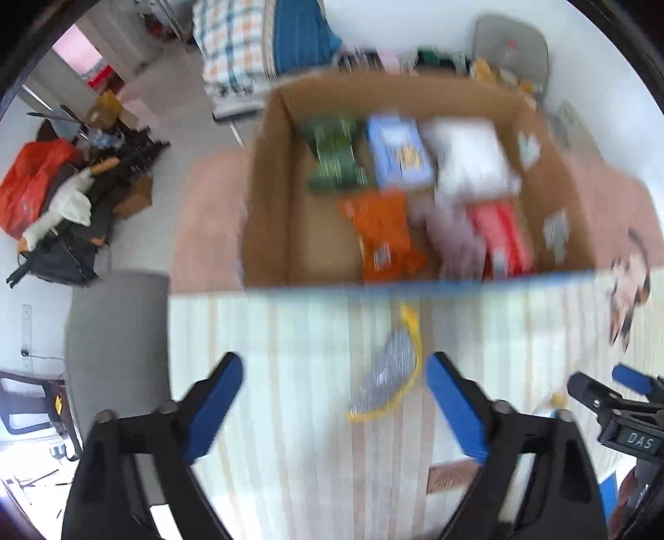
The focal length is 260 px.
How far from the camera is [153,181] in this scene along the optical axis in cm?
129.3

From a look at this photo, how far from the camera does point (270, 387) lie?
0.914ft

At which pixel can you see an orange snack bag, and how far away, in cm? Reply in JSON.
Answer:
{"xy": [382, 233], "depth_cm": 25.4}

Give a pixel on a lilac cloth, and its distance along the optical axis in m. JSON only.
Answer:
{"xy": [450, 233], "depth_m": 0.243}

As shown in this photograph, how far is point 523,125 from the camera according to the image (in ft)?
0.740

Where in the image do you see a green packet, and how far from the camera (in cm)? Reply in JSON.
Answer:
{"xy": [334, 160], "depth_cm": 26.3}

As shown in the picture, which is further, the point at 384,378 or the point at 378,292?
the point at 384,378

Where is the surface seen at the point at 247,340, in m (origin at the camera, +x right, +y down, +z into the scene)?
(-0.105, 0.071, 0.292)

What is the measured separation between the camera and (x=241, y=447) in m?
0.265

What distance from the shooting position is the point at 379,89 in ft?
0.794

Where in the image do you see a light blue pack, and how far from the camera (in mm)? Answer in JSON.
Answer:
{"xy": [399, 152], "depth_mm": 283}

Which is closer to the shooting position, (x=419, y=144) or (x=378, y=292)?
(x=378, y=292)

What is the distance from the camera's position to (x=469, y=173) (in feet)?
0.800

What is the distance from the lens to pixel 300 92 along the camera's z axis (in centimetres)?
24.6

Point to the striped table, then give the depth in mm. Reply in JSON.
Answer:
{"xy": [291, 341], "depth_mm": 287}

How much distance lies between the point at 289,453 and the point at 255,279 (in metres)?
0.220

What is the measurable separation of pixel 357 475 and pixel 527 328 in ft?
0.931

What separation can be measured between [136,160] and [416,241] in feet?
5.738

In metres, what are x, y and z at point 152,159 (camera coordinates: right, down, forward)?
(-1.260, -0.855, 1.286)

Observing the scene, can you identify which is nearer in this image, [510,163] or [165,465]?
[165,465]

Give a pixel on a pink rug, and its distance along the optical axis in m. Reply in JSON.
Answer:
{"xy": [208, 208], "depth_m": 0.336}

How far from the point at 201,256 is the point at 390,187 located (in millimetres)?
266

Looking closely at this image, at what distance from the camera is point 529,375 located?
0.244 metres
